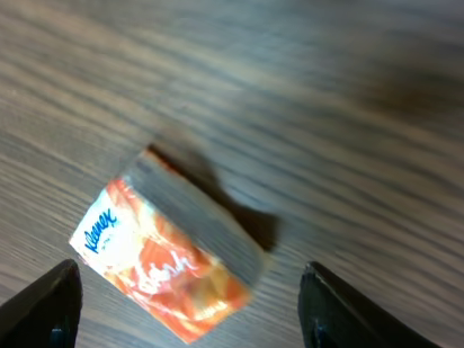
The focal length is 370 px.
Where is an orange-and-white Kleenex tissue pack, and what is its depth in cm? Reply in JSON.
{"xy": [164, 243], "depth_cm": 13.8}
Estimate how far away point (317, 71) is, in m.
0.13
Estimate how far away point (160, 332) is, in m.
0.20
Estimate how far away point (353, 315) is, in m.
0.07
